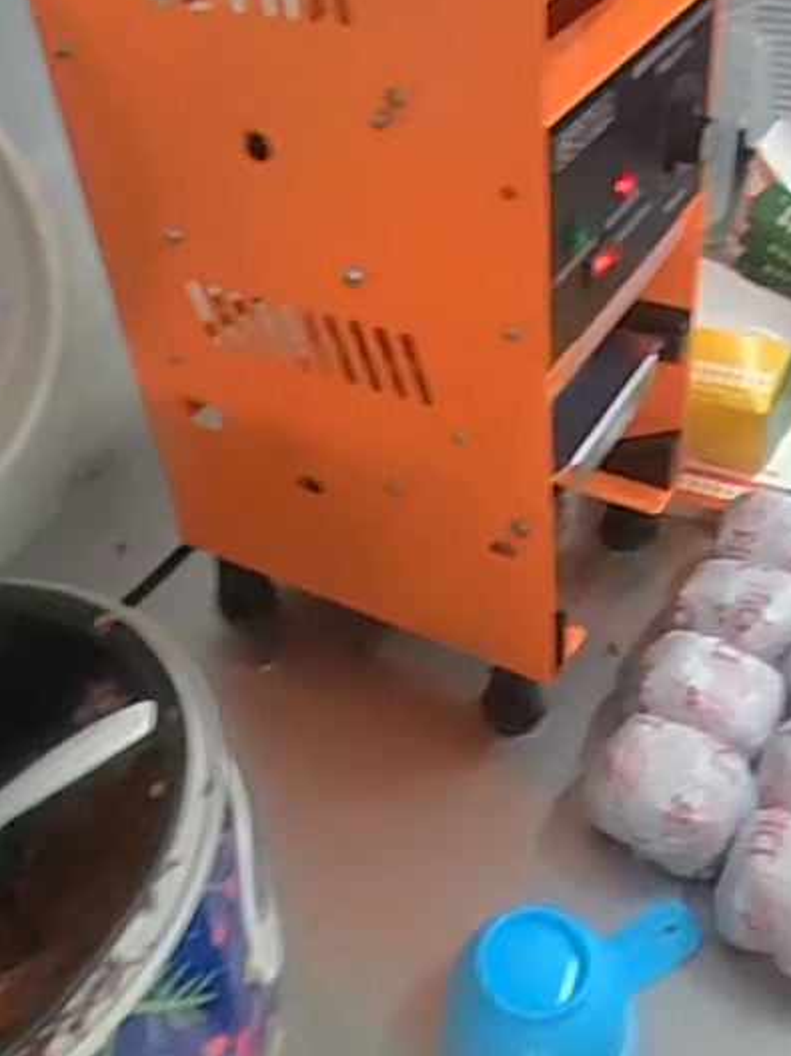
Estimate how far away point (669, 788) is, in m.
0.565
